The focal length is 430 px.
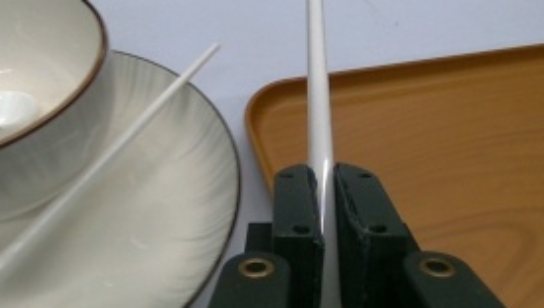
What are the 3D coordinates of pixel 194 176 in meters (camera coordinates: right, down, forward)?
(-0.037, 0.011, 0.203)

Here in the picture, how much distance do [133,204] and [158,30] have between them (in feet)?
0.482

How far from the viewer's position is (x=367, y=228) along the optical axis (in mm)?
76

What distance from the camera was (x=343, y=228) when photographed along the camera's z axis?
0.281 feet

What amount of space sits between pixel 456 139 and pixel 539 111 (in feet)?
0.230

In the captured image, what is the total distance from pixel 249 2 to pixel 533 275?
25.8 cm

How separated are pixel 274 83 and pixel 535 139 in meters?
0.158

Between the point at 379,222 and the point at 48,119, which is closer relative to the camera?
the point at 379,222

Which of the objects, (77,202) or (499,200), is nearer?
(77,202)

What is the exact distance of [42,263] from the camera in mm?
175

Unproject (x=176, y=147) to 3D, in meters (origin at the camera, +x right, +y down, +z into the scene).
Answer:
(-0.048, -0.003, 0.215)

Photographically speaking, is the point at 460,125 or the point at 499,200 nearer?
the point at 499,200

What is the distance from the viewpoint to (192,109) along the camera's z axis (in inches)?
8.44

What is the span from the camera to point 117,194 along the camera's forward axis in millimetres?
199

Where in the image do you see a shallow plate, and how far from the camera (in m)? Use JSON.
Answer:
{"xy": [186, 184], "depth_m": 0.202}

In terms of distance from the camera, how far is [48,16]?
7.51 inches

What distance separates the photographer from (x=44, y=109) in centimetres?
20.2

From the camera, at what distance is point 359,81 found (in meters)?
0.267
